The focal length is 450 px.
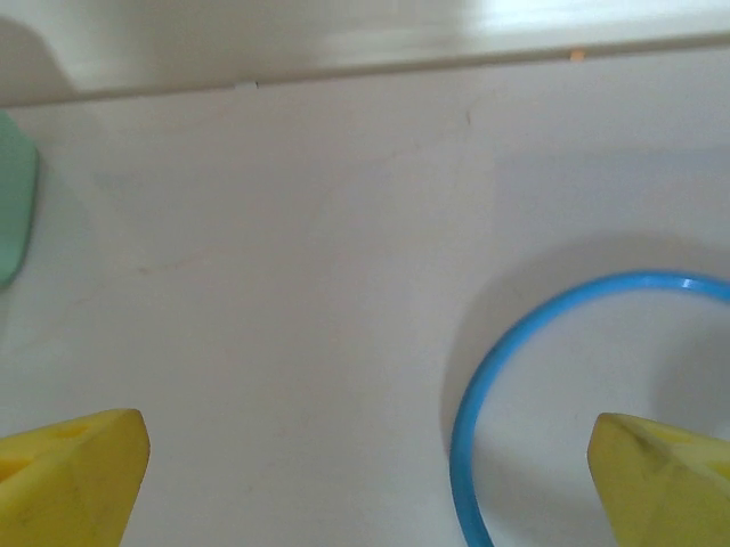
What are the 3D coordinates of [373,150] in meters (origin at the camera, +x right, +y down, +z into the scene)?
(0.009, -0.090, 0.333)

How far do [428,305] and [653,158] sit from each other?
182mm

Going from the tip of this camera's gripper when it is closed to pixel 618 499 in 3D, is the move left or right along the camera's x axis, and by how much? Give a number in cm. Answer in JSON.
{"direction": "right", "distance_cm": 4.8}

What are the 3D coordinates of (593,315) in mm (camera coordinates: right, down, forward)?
(113, 21, 216)

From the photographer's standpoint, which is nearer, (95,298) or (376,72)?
(95,298)

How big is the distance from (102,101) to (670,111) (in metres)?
0.521

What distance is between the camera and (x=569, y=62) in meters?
0.378

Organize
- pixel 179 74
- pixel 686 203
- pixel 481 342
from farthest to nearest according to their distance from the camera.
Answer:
pixel 179 74 > pixel 686 203 > pixel 481 342

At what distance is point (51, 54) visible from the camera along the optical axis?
477 mm

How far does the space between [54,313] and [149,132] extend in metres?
0.203

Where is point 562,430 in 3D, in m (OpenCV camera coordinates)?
(0.084, 0.066, 0.184)

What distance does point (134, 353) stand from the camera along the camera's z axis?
0.244 m

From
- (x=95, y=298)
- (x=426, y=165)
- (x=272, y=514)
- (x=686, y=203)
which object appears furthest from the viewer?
(x=426, y=165)

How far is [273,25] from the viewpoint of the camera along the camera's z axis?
421 millimetres

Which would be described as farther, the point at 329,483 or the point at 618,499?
the point at 329,483

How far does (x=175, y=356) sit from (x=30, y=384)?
8.2cm

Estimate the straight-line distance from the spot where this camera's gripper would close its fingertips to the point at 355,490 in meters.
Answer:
0.104

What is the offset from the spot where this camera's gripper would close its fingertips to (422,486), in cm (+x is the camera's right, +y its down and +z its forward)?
(2.3, 5.2, 8.5)

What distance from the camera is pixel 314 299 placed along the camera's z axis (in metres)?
0.250

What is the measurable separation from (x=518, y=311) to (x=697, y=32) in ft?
1.104

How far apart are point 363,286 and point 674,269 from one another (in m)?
0.162

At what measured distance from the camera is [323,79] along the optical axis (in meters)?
0.452

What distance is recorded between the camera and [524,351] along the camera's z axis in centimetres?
20.9

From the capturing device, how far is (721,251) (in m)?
0.230

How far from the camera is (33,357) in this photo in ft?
0.831

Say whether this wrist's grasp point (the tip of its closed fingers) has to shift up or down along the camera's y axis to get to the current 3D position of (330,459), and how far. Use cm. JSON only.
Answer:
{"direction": "down", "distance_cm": 4.7}

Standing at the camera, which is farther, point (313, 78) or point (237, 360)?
point (313, 78)
